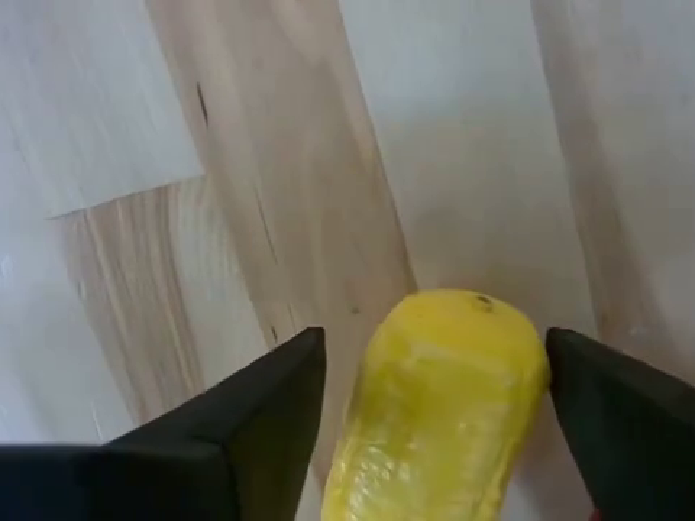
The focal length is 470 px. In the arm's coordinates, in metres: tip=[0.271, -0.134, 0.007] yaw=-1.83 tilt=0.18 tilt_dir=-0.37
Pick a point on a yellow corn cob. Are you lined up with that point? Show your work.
Yellow corn cob: at (453, 371)
Where the gripper would land: (438, 346)
Offset right in the picture ≈ 0.001 m
Offset up in the picture ≈ 0.001 m
Picture right, in the arm's axes = (cos(yaw), sin(yaw)) = (cos(-1.83), sin(-1.83)) = (-0.256, -0.967)
Picture up, in the arm's axes = (-sin(yaw), cos(yaw)) = (0.967, -0.256)
Move = offset right × picture right + offset up × picture up = 0.001 × (-0.256, -0.967) + 0.001 × (0.967, -0.256) = (0.001, -0.001) m
New position = tip + move = (0.271, -0.134) + (0.001, -0.001) = (0.272, -0.135) m
Distance to move = √(0.001² + (-0.001)²) = 0.001 m
Lined up (within 0.02 m)? 0.001 < 0.02, so yes
